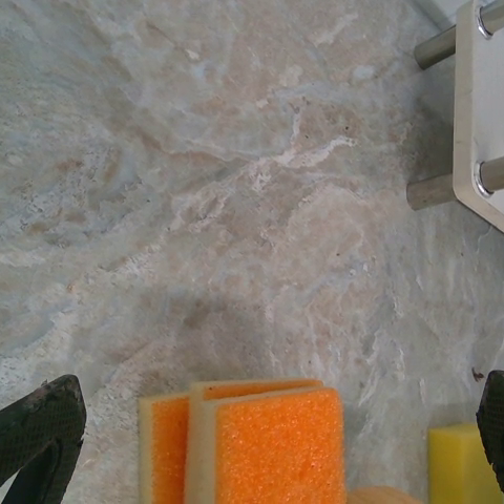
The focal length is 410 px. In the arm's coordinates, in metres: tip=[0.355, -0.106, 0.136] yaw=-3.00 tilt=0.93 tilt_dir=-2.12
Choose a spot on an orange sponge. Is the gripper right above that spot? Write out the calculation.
Orange sponge: at (277, 446)
Spot straight below the gripper: (103, 363)
Error right in the picture ~ 0.055 m
Error up in the picture ~ -0.034 m
Picture right, in the arm's axes = (cos(yaw), sin(yaw)) = (cos(-3.00), sin(-3.00)) = (-0.990, -0.141)
Picture up, in the arm's axes = (-sin(yaw), cos(yaw)) = (0.141, -0.990)
Move = error right * picture right + error up * picture up = 0.055 * (-0.990, -0.141) + (-0.034) * (0.141, -0.990) = (-0.059, 0.026) m
New position = tip + move = (0.355, -0.106) + (-0.059, 0.026) = (0.296, -0.080) m
Distance to move = sqrt((-0.059)**2 + 0.026**2) = 0.064 m
Lined up (within 0.02 m)? 0.064 >= 0.02, so no
